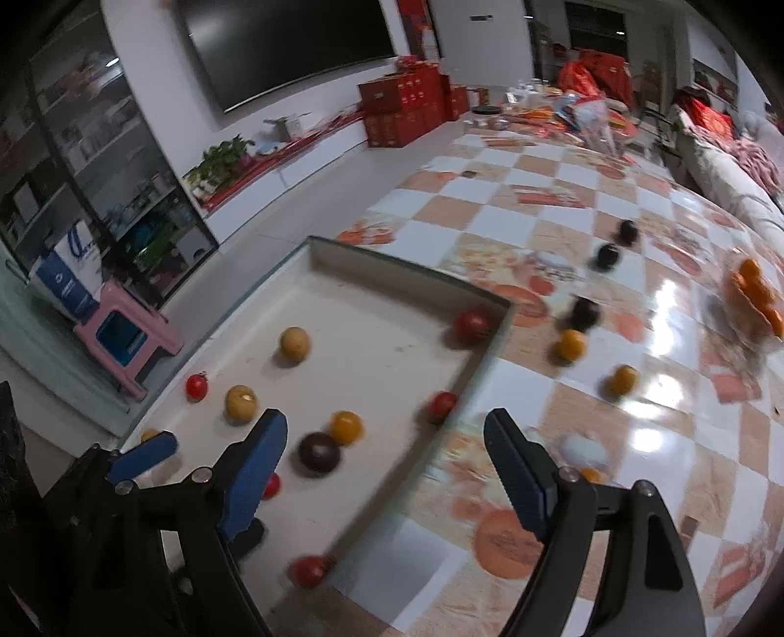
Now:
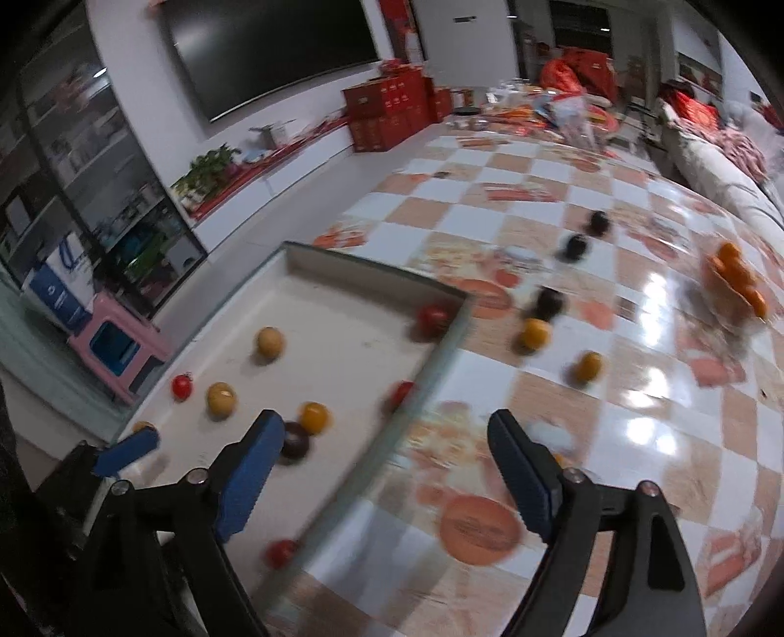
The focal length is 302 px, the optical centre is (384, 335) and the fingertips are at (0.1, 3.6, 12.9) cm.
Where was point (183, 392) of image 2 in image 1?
[197, 392]
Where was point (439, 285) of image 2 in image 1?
[475, 290]
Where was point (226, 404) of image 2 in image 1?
[247, 410]
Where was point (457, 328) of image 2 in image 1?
[500, 337]
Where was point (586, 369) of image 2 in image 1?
[620, 383]
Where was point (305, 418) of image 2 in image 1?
[336, 428]
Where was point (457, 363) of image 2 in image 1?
[493, 372]
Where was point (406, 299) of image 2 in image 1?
[438, 302]
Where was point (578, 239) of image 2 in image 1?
[610, 248]
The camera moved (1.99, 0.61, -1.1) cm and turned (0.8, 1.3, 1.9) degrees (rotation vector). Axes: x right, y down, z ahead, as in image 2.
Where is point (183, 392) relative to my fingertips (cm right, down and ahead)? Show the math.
In image 1: (197, 392)
Lens distortion: too large to triangulate
Depth by eye ≈ 22.7 cm
Right of the camera ≈ -18.4 cm
Down from the camera ≈ 5.2 cm
From the fingertips = (right, down, depth) − fingertips = (-18.4, 5.2, 22.7) − (0.1, 3.6, 12.9) = (-18.5, 1.6, 9.8) cm
If I closed now, would that point be between the fingertips? no
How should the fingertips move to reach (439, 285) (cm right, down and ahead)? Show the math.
In image 1: (475, 290)
Lens distortion: too large to triangulate
Depth by eye ≈ 21.2 cm
Right of the camera = (x − centre x) × depth ÷ focal length = (439 − 384) × 21.2 ÷ 302 = 3.9 cm
Down from the camera = (y − centre y) × depth ÷ focal length = (285 − 335) × 21.2 ÷ 302 = -3.5 cm
From the fingertips = (right, down, depth) − fingertips = (3.9, -3.5, 21.2) − (0.1, 3.6, 12.9) = (3.8, -7.1, 8.3) cm
If I closed now, would that point be between the fingertips? no
